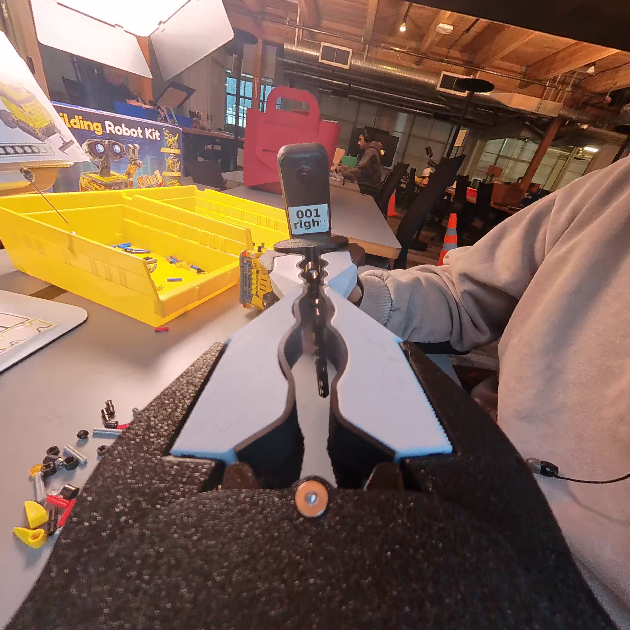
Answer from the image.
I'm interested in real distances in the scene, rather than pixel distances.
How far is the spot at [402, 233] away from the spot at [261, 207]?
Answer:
0.890 m
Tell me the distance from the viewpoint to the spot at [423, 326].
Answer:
0.409 m
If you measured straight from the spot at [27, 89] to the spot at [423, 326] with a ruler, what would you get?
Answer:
0.529 m
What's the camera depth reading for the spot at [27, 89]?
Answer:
0.305 m
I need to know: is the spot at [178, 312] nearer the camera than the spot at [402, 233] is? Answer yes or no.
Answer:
yes
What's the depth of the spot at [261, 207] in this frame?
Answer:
0.703 m
